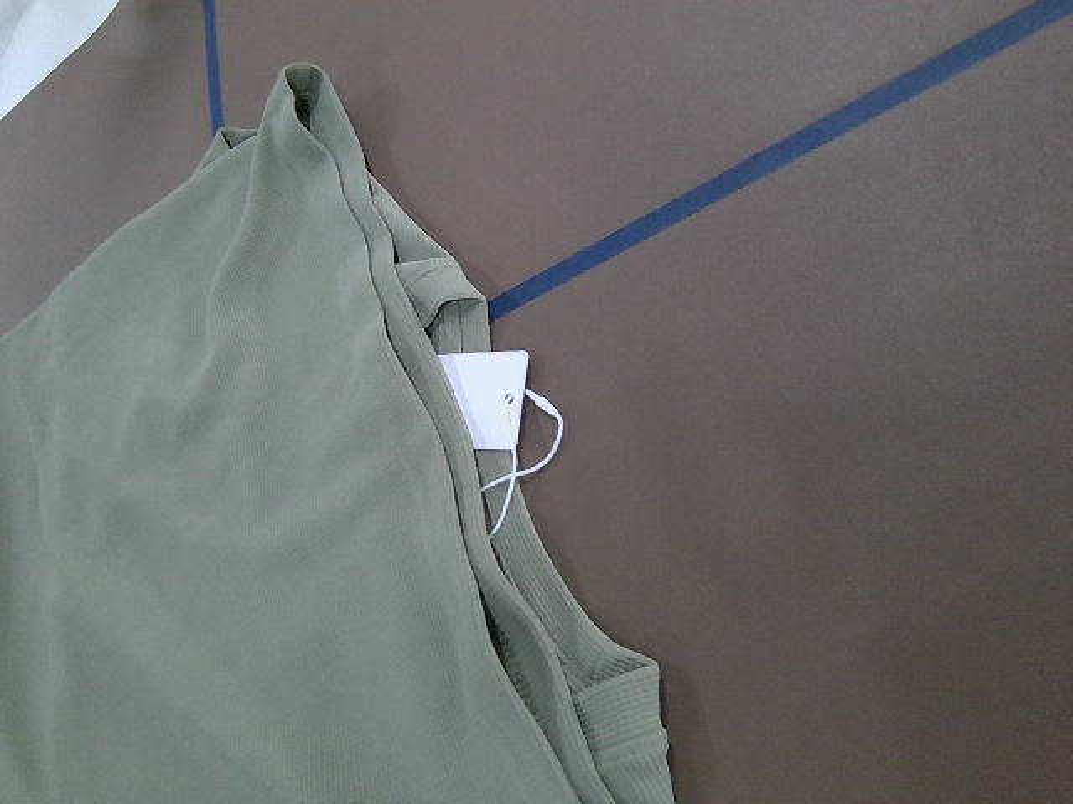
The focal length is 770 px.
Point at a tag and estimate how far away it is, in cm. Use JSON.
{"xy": [487, 381], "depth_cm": 31.2}
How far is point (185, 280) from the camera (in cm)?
43.5
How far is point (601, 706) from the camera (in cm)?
24.8
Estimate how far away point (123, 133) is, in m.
0.520
